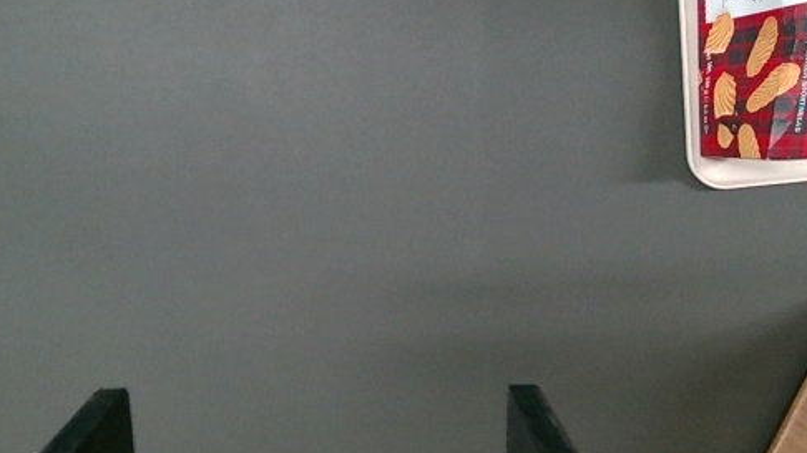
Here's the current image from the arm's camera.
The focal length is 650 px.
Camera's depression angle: 80 degrees
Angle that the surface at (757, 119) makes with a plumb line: 8 degrees
